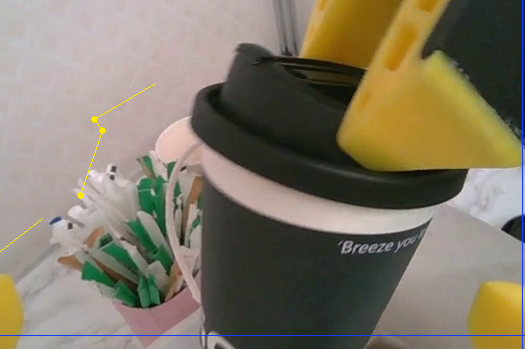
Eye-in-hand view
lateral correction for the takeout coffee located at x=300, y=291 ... Right by 0.6 in
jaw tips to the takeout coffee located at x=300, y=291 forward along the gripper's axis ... 1.1 in
